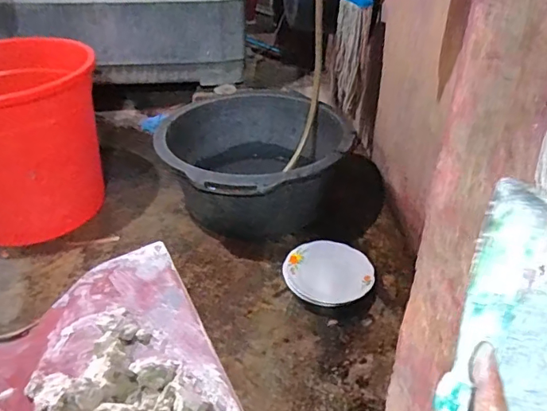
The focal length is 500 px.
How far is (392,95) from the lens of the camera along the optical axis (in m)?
1.499

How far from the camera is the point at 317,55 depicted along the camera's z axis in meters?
1.547

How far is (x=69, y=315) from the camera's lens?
31.4cm

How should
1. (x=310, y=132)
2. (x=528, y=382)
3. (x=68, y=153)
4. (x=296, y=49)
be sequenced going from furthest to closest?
(x=296, y=49), (x=310, y=132), (x=68, y=153), (x=528, y=382)

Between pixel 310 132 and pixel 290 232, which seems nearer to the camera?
pixel 290 232

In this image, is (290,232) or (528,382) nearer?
(528,382)

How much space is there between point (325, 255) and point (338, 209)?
15.0cm

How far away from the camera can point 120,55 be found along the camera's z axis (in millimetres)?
2054

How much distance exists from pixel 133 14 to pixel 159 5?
0.409 feet

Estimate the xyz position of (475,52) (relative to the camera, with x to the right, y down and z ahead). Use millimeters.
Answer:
(140, -106, 347)

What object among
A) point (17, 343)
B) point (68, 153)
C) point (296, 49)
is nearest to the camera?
point (17, 343)

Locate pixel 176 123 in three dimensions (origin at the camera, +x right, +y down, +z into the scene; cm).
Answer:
(-30.5, -25.5, 154.8)

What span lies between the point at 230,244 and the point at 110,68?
113.9 centimetres

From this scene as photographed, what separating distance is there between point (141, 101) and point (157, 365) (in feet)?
6.763

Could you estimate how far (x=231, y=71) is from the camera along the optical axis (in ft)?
6.821

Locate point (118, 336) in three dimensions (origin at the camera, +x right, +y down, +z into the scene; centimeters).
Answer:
(-9.2, 7.8, 29.4)

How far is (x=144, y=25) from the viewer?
2031 mm

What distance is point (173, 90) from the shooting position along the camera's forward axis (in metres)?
2.176

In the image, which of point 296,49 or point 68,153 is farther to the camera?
point 296,49

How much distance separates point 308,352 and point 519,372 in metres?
0.711

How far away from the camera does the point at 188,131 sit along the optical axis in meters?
1.571

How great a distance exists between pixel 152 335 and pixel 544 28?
0.918 feet

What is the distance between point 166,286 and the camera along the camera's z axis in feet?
1.078
